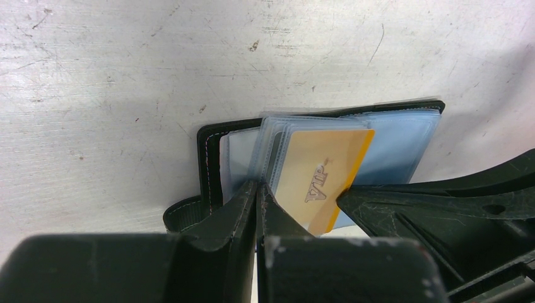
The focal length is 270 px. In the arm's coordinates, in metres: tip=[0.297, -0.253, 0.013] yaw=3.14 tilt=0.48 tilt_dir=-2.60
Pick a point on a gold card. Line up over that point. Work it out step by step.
Gold card: at (325, 153)
Going straight down, the gripper lands at: (252, 178)
Gap right in the image ≈ 0.040 m
Gap up in the image ≈ 0.013 m
Image right, in the arm's axes = (cos(yaw), sin(yaw)) = (cos(3.14), sin(3.14)) = (-1.000, 0.002)
Image up, in the arm's axes = (-sin(yaw), cos(yaw)) = (-0.002, -1.000)
Move = gap right × image right + gap up × image up = 0.040 × (-1.000, 0.002) + 0.013 × (-0.002, -1.000) = (-0.040, -0.013) m
Target = tip + move = (0.297, -0.253) + (-0.040, -0.013) = (0.257, -0.266) m
Length of the move = √((-0.040)² + (-0.013)²) = 0.042 m
Already lined up (within 0.02 m)? 0.042 ≥ 0.02, so no
